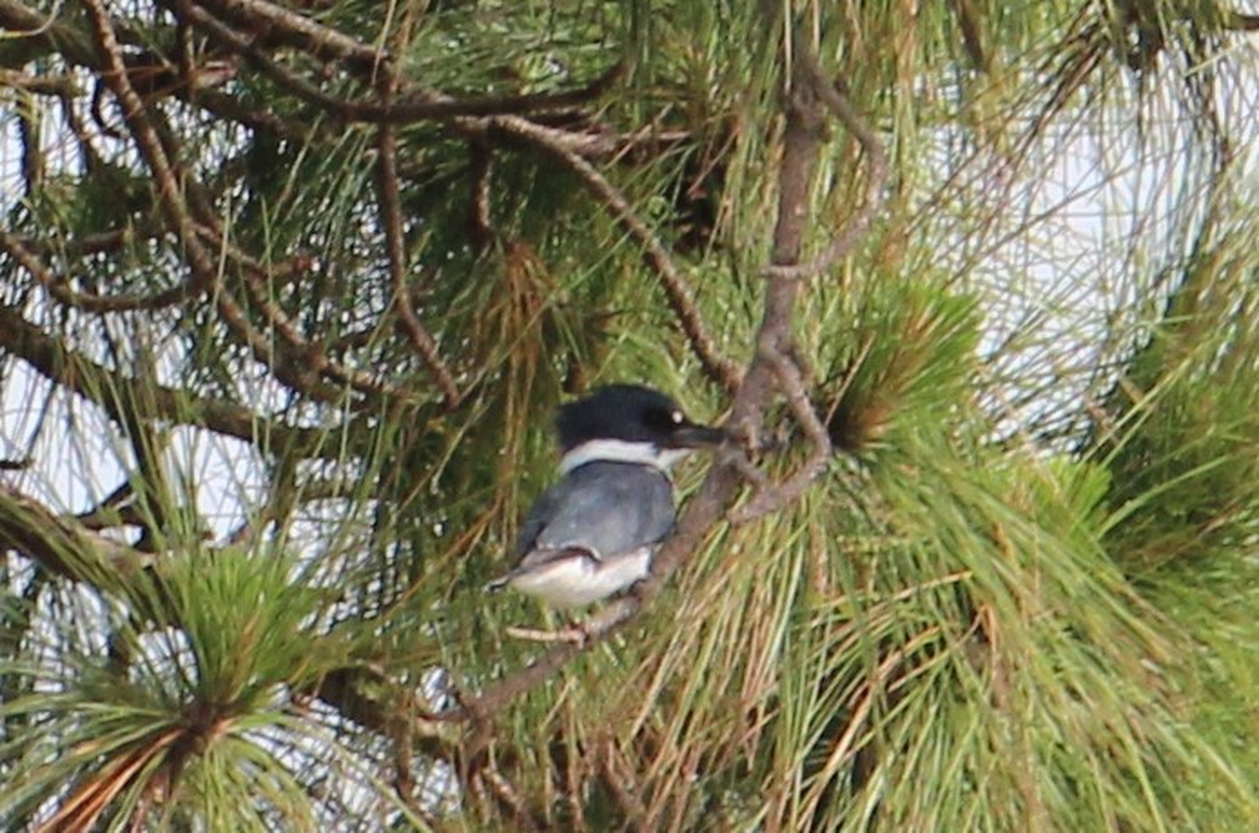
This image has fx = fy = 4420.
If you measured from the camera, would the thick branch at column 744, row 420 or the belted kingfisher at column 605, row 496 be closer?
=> the thick branch
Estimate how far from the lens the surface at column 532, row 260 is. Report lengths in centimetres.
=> 413.8 centimetres
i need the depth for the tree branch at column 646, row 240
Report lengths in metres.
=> 3.995 metres
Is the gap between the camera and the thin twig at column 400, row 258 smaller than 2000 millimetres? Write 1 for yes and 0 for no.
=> 0
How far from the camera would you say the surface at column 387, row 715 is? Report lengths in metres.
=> 3.847 metres
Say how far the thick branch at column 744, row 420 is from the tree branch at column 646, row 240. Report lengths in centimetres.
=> 47.1 centimetres
